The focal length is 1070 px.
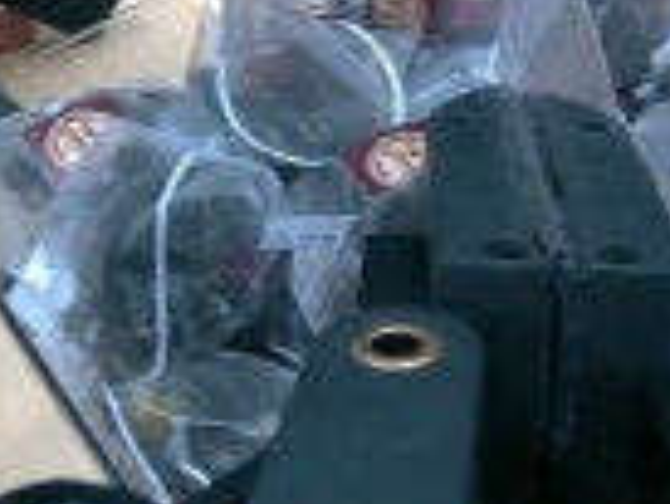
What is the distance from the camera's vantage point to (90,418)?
7.34 inches

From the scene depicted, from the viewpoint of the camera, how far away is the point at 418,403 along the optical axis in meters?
0.07

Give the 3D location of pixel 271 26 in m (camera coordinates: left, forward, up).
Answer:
(0.012, 0.202, 0.043)

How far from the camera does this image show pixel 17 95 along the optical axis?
29.6 cm

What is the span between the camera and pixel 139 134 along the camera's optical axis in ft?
0.68

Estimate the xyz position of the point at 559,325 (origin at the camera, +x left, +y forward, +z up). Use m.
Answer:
(-0.018, 0.083, -0.006)

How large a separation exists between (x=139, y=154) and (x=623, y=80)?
98 mm

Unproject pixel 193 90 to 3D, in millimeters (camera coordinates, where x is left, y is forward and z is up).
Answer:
(30, 227, 35)

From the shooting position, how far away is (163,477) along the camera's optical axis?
7.40 inches

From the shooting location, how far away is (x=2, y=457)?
0.27 metres

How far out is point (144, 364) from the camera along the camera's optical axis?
19.9 cm

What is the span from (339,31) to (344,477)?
15.8cm

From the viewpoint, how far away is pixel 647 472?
8.0 cm

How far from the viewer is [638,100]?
214mm
